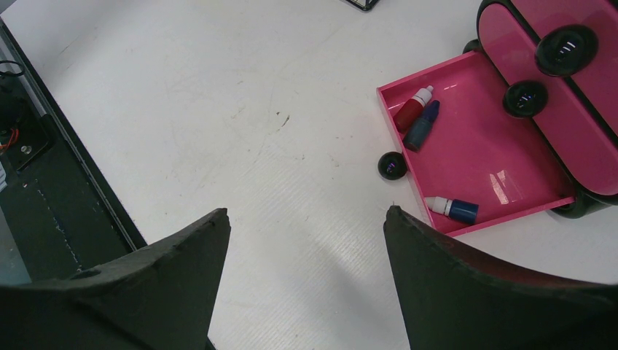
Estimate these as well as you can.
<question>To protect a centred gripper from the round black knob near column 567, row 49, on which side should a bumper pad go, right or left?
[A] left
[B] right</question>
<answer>[B]</answer>
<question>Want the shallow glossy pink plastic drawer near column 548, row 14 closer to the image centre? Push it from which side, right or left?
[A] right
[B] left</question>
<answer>[A]</answer>
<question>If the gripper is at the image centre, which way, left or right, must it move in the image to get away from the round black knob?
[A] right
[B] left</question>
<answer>[B]</answer>
